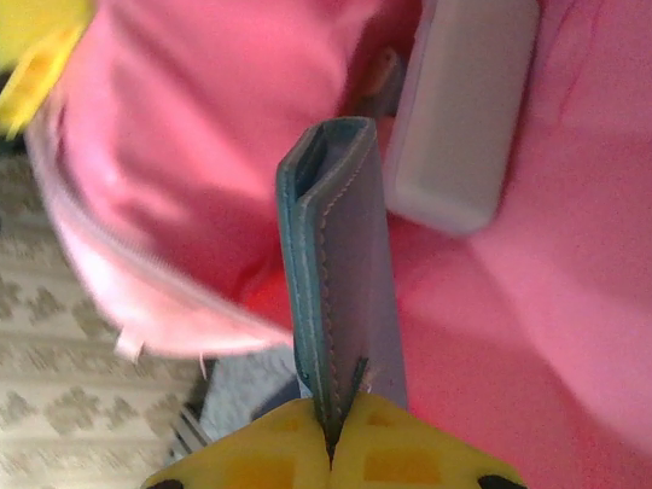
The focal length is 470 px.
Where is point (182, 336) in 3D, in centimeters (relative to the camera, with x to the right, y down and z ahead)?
(-6.3, 4.0, 20.7)

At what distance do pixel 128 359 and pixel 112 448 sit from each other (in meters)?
0.134

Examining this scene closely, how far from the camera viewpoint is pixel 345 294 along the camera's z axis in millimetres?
84

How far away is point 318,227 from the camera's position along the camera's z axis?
0.243 feet

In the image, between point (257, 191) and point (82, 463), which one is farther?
point (82, 463)

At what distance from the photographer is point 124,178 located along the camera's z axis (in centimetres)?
17.8

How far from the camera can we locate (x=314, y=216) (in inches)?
2.89

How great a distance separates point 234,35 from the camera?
0.198 metres

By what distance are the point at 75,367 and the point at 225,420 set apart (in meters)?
0.221

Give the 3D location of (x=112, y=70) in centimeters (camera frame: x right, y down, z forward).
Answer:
(-7.6, -6.2, 16.7)

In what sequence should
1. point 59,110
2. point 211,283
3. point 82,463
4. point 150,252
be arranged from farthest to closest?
point 82,463 → point 211,283 → point 150,252 → point 59,110

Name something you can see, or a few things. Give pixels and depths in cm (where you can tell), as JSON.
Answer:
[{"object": "pale grey rounded block", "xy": [461, 97]}, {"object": "flat blue-grey case", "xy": [338, 256], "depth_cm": 8.1}]

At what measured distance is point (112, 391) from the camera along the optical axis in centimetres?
67.6

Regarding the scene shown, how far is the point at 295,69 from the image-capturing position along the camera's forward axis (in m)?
0.221

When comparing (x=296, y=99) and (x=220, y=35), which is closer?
(x=220, y=35)

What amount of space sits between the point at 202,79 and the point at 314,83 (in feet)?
0.195

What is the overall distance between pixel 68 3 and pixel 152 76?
0.115ft

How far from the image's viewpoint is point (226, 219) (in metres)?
0.219
